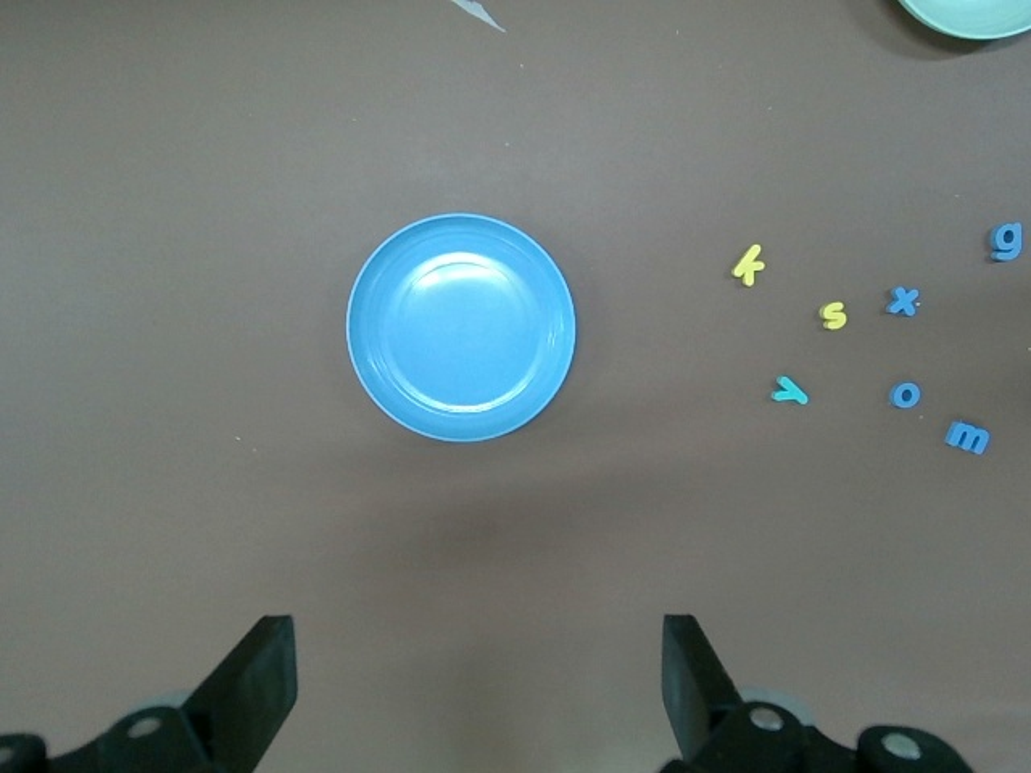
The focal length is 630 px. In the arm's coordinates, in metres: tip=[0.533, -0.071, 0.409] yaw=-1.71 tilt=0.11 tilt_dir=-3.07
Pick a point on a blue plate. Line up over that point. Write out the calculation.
Blue plate: pixel (459, 310)
Going straight down, the gripper lands at: (498, 374)
Error right in the picture: about -0.033 m
Error up in the picture: about 0.059 m
Picture right, in the arm's axes = (cos(yaw), sin(yaw)) = (cos(-1.71), sin(-1.71)) = (-0.139, -0.990)
Picture up, in the arm's axes = (-sin(yaw), cos(yaw)) = (0.990, -0.139)
Move = error right * picture right + error up * picture up = -0.033 * (-0.139, -0.990) + 0.059 * (0.990, -0.139) = (0.063, 0.024) m
Goal = tip + move = (0.533, -0.071) + (0.063, 0.024) = (0.596, -0.047) m
Length of the move = sqrt(0.063^2 + 0.024^2) = 0.067 m
Lined up to begin with (within 0.02 m)? 0.067 >= 0.02, so no
